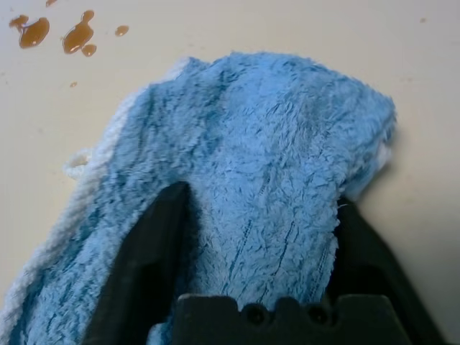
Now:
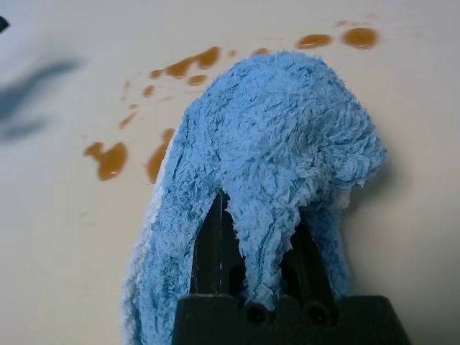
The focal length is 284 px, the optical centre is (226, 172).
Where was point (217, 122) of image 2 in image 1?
moved
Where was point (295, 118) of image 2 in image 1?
moved
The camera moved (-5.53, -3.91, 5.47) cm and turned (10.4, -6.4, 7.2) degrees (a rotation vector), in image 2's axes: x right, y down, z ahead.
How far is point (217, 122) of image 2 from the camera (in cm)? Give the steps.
In image 1: it moved, so can't triangulate
Depth by eye ≈ 11.0 cm
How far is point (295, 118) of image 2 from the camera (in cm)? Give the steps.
In image 1: it moved, so can't triangulate
Depth by eye ≈ 9.4 cm
